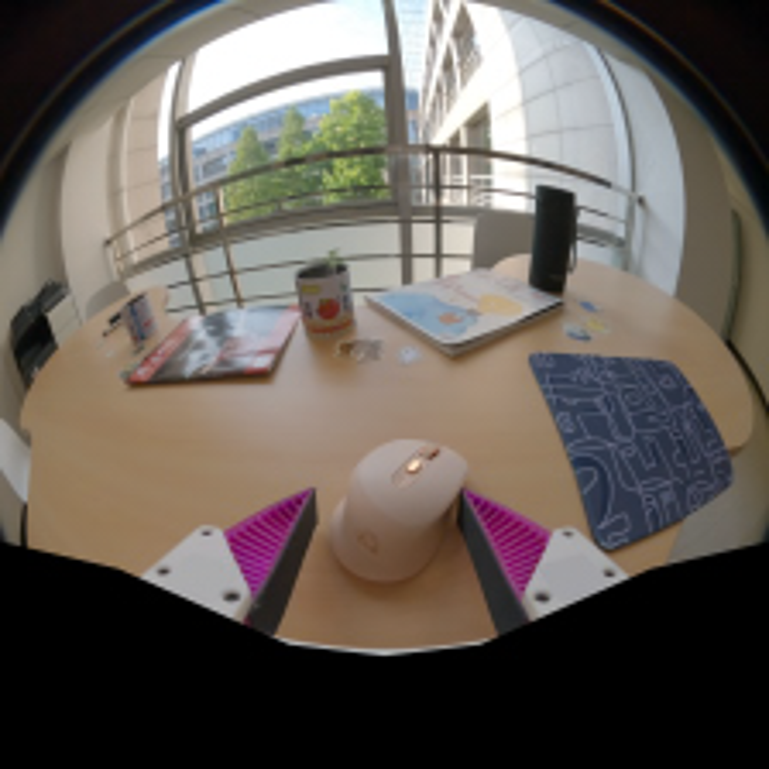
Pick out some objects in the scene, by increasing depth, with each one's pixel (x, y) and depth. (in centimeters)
potted plant: [324, 283], 35.1 cm
small sticker: [575, 331], 38.4 cm
red and black magazine: [245, 341], 39.5 cm
small sticker: [599, 324], 40.1 cm
illustrated white book: [468, 310], 41.5 cm
black cylindrical speaker: [554, 235], 43.8 cm

